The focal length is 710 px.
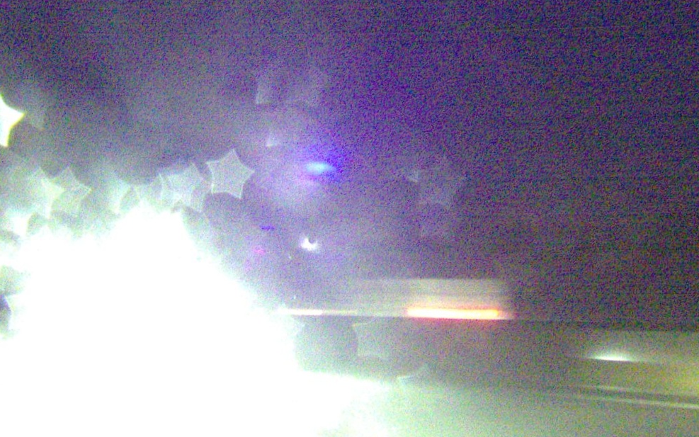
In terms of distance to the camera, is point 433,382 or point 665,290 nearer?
point 433,382

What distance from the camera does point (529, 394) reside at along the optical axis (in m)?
10.2

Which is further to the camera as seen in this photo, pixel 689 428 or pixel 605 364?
pixel 605 364

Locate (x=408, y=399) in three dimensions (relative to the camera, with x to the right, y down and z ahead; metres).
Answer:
(0.79, 2.39, 9.75)

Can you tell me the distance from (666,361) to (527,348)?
1710mm

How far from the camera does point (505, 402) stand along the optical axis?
10.1 meters

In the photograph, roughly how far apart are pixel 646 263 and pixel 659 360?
94.8 feet

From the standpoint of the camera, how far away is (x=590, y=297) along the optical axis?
1037cm

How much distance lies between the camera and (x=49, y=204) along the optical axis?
2641mm

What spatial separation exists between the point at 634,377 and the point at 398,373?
3.29 m

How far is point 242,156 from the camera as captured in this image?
2251 millimetres

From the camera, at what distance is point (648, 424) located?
7791mm

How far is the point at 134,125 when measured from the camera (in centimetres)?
255

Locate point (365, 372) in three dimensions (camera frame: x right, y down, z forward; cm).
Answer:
(24, 244, 1165)

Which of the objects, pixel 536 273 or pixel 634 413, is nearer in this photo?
pixel 634 413

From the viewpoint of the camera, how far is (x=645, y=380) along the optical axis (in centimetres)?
980

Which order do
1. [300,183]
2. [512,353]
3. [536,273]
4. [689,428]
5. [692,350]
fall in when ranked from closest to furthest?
[689,428] → [692,350] → [512,353] → [536,273] → [300,183]

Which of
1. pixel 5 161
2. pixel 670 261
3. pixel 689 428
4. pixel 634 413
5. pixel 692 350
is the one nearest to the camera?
pixel 5 161

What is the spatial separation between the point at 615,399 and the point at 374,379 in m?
3.48

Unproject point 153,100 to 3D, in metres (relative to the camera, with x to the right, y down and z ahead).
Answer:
(-0.61, -0.36, 2.16)

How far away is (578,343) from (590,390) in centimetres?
68

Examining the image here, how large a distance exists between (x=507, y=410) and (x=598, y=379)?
4.14ft

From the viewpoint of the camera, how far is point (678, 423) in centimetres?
797
